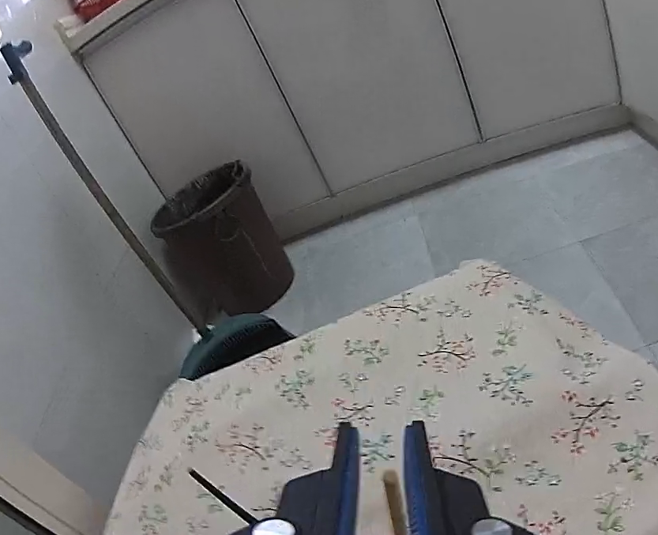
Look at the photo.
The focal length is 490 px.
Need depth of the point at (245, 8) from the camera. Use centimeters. 96.6 centimeters
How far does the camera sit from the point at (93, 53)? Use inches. 39.4 inches
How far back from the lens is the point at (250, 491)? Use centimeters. 42.0 centimeters
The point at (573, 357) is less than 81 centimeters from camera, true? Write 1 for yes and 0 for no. 1
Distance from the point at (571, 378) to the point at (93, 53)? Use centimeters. 118.1 centimeters
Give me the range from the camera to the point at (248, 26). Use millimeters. 993 millimeters
